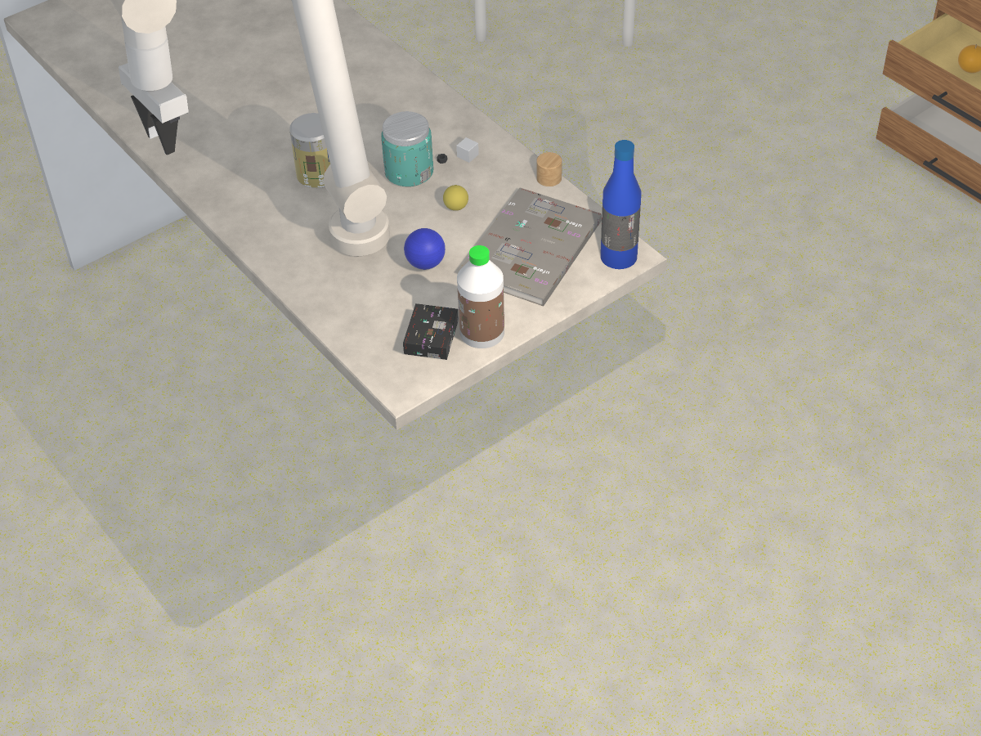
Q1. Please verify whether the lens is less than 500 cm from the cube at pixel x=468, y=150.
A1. Yes.

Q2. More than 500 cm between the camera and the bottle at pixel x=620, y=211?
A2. No.

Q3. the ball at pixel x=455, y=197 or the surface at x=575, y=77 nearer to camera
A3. The ball at pixel x=455, y=197.

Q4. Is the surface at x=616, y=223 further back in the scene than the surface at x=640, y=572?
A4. No.

